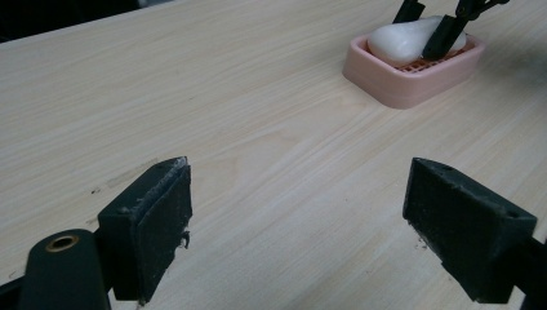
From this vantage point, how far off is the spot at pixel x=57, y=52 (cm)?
around 33.3 centimetres
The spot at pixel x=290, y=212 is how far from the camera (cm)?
around 19.3 centimetres
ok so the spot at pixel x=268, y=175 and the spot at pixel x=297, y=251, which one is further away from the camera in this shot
the spot at pixel x=268, y=175
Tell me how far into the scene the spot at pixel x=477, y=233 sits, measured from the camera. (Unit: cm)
around 6.9 centimetres
